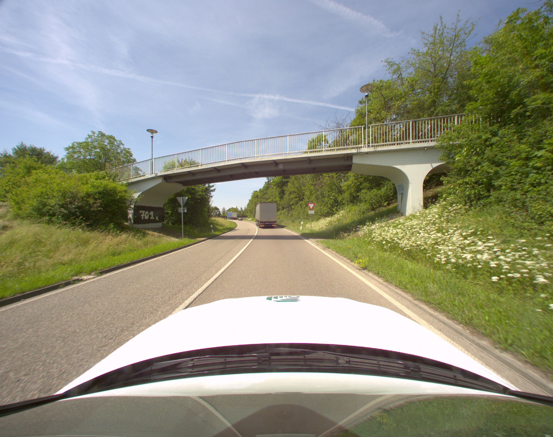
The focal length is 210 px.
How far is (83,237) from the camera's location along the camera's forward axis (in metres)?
9.57

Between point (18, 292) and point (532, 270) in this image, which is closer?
point (532, 270)

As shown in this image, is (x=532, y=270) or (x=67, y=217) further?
(x=67, y=217)

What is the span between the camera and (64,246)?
8140 millimetres

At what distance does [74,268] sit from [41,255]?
267 cm

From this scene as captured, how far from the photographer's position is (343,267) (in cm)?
635

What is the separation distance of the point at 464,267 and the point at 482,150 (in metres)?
4.92

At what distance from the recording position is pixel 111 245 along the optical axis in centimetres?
1019

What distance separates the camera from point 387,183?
1756 centimetres

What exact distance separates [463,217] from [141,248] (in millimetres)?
14516

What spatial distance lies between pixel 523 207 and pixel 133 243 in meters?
15.7

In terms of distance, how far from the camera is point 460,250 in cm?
533

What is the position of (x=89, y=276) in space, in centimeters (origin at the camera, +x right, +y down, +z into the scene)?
(-564, 172, 612)

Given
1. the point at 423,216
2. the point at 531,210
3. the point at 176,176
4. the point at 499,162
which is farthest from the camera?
the point at 176,176

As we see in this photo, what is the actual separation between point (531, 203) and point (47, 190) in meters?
19.4

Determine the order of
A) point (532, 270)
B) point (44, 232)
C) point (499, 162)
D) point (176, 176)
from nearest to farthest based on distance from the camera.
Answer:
point (532, 270) → point (499, 162) → point (44, 232) → point (176, 176)

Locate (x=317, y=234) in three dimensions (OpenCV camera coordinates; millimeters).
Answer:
(2908, 1339, 16358)

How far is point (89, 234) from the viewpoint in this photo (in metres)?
9.78

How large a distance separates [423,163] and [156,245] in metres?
16.0

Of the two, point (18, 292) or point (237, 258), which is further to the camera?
point (237, 258)

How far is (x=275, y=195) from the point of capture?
64.9 metres

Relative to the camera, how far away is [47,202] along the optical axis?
33.6ft

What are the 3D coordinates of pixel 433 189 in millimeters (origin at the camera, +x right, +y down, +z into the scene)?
(11313, -2006, 15296)
